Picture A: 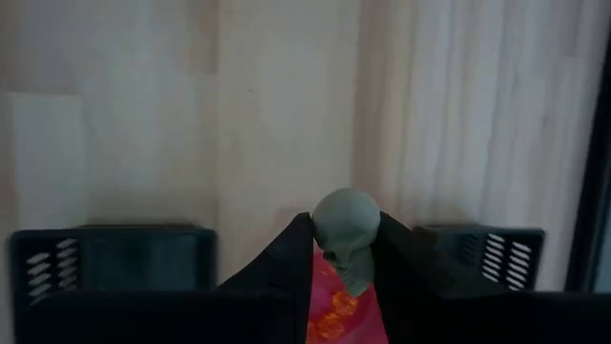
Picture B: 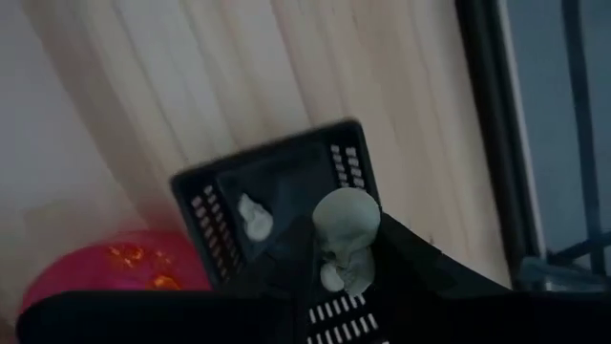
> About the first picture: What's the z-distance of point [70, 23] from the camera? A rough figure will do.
Approximately 20 cm.
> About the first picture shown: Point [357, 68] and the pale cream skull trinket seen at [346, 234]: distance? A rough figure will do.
Roughly 20 cm in a straight line.
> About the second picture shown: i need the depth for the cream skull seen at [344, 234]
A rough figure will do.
Its depth is about 9 cm.
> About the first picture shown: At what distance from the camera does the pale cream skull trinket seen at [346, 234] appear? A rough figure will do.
Estimated at 10 cm.
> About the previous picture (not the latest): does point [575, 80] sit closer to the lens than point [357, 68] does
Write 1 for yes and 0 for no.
0
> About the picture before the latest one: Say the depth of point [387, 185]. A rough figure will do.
It's about 28 cm away.
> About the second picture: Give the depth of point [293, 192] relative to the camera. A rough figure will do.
That's 24 cm.
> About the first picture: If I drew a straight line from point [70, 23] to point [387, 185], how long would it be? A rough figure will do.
I get 27 cm.
